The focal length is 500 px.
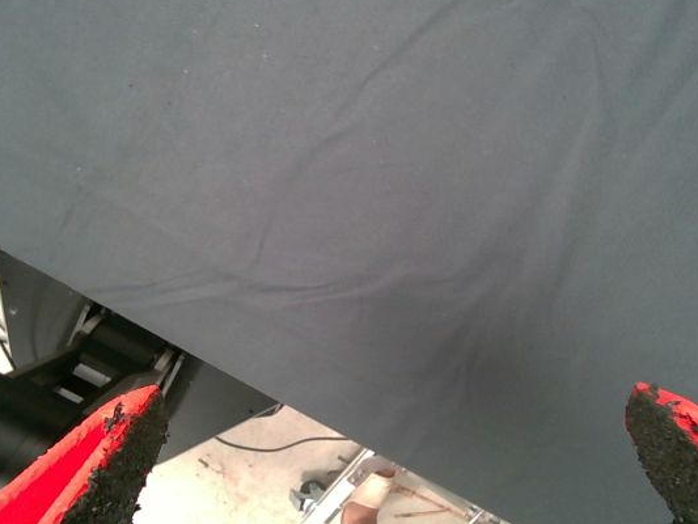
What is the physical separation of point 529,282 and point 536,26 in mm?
155

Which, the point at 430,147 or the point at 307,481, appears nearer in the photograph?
the point at 430,147

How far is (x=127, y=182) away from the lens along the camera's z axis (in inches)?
12.51

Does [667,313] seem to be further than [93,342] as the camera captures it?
No

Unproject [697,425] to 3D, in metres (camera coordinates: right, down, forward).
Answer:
(0.056, 0.026, 0.079)

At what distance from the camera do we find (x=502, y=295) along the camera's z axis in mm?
334

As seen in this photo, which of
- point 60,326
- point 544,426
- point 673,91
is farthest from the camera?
point 60,326

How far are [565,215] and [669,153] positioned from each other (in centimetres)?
7.1

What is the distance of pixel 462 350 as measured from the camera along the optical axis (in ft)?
1.128

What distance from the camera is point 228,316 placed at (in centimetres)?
34.0

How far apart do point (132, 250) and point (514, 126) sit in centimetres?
25.4

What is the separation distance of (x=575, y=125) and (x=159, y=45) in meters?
0.253

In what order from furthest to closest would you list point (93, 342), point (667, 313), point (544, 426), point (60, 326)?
1. point (60, 326)
2. point (93, 342)
3. point (544, 426)
4. point (667, 313)

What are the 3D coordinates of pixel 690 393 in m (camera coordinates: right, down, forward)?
(0.243, 0.093, 0.348)

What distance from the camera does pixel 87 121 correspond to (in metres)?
0.308

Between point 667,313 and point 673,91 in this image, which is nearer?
point 673,91

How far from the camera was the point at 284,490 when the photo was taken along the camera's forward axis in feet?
4.249

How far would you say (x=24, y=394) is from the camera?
1.859 ft

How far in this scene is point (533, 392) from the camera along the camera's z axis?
35.1 centimetres

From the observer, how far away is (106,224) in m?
0.324

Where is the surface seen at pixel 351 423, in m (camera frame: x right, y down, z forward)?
(0.002, 0.116, 0.359)

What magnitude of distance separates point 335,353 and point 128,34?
23.5cm

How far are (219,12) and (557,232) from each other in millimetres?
245
